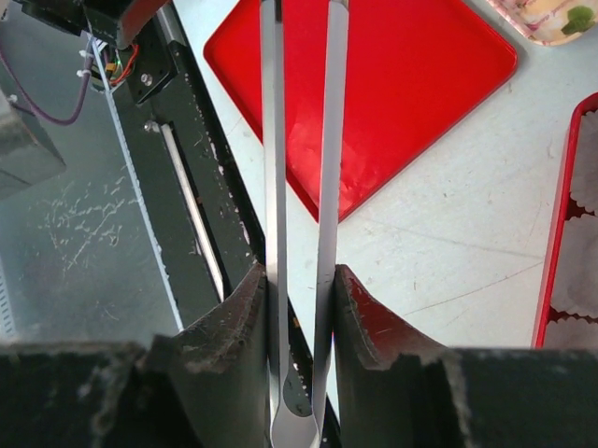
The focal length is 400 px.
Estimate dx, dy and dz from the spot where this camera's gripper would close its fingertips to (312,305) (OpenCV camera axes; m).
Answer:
(0.012, 0.057, 0.221)

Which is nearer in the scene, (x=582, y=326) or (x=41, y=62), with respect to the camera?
(x=582, y=326)

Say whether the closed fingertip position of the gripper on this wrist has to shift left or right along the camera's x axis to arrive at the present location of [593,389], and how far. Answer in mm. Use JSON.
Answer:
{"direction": "right", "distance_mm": 23}

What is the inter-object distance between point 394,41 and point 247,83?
0.509 feet

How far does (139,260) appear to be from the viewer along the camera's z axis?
1.582 feet

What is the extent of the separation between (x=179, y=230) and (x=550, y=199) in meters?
0.355

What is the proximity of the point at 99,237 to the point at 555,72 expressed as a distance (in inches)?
20.39

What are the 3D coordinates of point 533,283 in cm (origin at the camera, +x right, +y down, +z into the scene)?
(16.6, 4.2, 28.1)

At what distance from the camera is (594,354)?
34mm

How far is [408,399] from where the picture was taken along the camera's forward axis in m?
0.047

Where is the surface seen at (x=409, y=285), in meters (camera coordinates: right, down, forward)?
(0.090, 0.050, 0.325)

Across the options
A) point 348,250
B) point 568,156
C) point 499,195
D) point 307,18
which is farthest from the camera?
point 307,18

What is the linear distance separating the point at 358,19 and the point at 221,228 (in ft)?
0.783

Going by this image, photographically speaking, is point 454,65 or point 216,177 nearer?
point 454,65

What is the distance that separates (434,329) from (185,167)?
0.311 meters

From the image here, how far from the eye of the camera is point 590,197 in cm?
25.5

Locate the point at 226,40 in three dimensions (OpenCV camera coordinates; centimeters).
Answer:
(-7.7, -19.6, 42.9)

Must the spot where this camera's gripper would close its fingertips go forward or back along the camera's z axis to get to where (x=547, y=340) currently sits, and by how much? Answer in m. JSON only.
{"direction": "forward", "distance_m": 0.109}

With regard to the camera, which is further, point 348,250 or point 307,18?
point 307,18

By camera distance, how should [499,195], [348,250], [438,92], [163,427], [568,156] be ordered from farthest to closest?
1. [348,250]
2. [438,92]
3. [499,195]
4. [568,156]
5. [163,427]

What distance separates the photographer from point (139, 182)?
1.599 feet

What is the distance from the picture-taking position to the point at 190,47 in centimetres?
46.7

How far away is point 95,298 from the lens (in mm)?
522

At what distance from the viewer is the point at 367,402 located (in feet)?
0.209

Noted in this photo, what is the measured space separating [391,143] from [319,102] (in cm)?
8.2

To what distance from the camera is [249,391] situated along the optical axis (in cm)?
8.7

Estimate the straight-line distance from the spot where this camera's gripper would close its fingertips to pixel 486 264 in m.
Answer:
0.203
